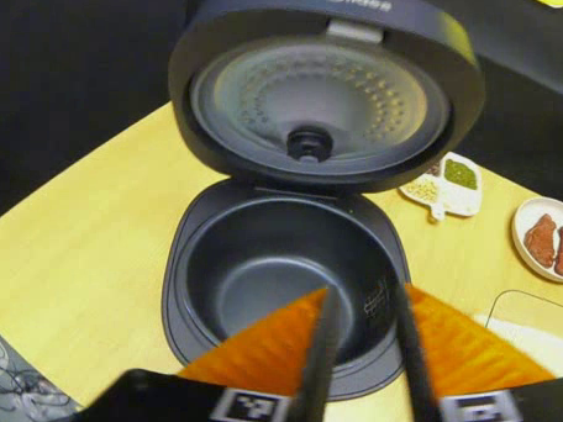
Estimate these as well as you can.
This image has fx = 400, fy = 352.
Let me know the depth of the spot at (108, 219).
50.2 centimetres.
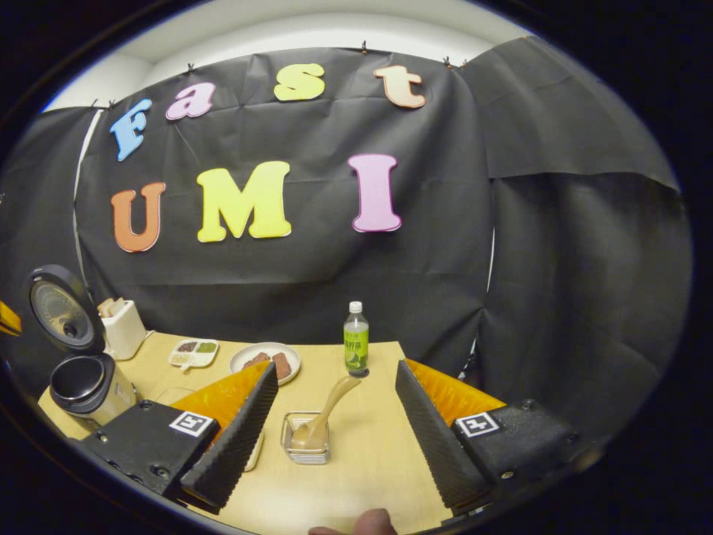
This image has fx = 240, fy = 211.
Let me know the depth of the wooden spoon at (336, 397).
33.4 centimetres.
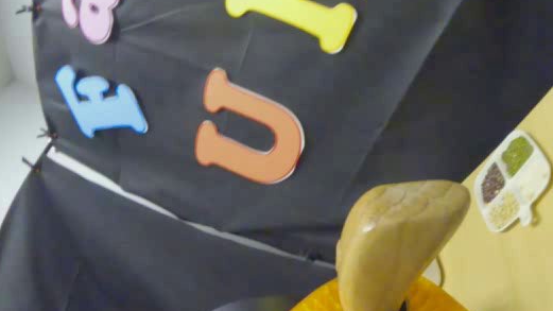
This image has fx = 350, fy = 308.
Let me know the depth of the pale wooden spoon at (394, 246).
8.2 centimetres.
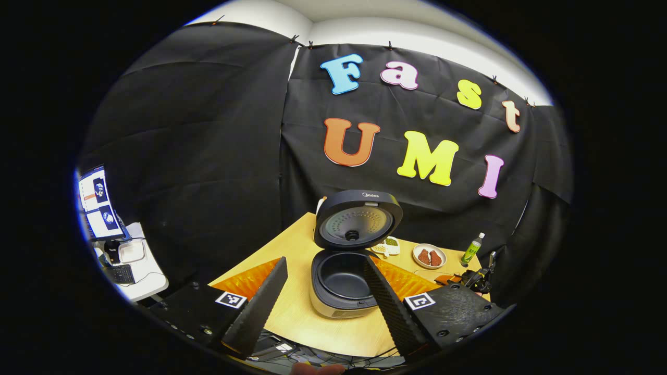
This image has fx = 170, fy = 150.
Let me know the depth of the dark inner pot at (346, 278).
45.5 centimetres.
